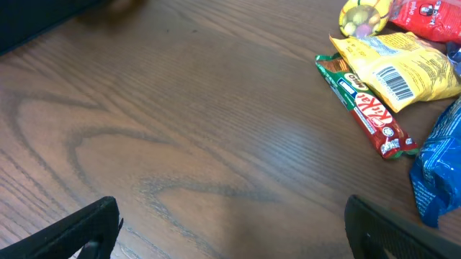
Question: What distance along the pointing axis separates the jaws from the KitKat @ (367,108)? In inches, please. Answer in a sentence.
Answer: In the gripper's forward direction, the gap from the tips to the KitKat @ (367,108) measures 5.6in.

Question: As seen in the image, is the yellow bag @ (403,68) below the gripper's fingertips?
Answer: No.

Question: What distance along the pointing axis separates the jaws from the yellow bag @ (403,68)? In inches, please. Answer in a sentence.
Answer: In the gripper's forward direction, the gap from the tips to the yellow bag @ (403,68) measures 6.2in.

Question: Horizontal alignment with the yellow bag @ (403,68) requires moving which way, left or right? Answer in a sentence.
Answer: In this image, the yellow bag @ (403,68) sits on the gripper's right.

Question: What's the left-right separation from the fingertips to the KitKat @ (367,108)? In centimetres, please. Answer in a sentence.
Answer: Taken left-right from the claw, the KitKat @ (367,108) is located 13.4cm right.

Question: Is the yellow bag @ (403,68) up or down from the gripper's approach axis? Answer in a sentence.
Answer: For pointing at the yellow bag @ (403,68), the required vertical shift in the end effector's frame is up.

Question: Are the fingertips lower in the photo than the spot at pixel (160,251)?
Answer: No.

